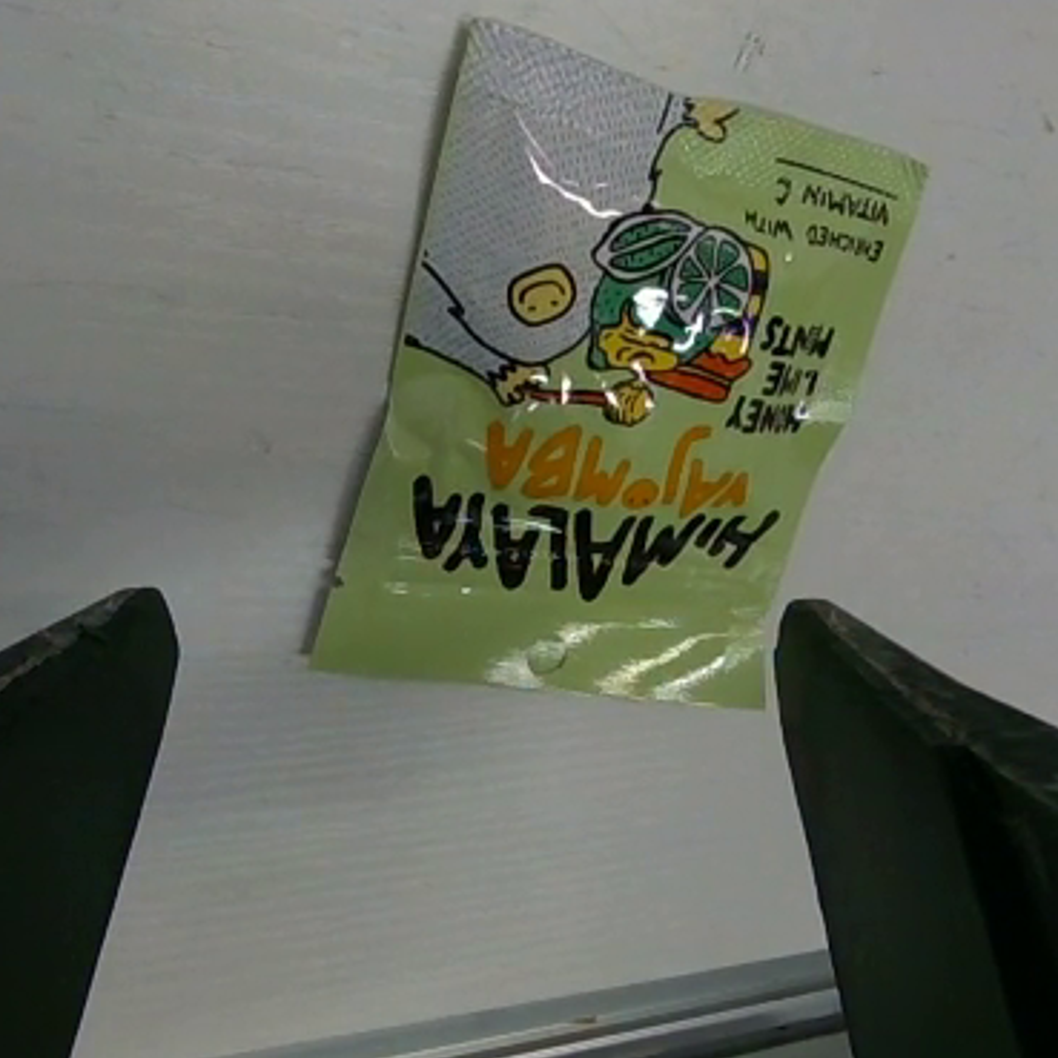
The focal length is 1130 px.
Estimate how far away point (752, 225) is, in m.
0.19
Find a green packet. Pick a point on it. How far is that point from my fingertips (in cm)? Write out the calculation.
Where the fingertips would meet: at (468, 622), depth ≈ 14.9 cm
Green packet: at (655, 270), depth ≈ 18.1 cm
Forward = object depth - fingertip depth = 18.1 - 14.9 = 3.2 cm
Right of the fingertips ≈ 2.9 cm
Down from the fingertips ≈ -5.3 cm
Straight-line distance = sqrt(forward^2 + right^2 + down^2) = sqrt(3.2^2 + 2.9^2 + (-5.3)^2) = 6.8 cm
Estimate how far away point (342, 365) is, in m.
0.18
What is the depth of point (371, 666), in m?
0.20
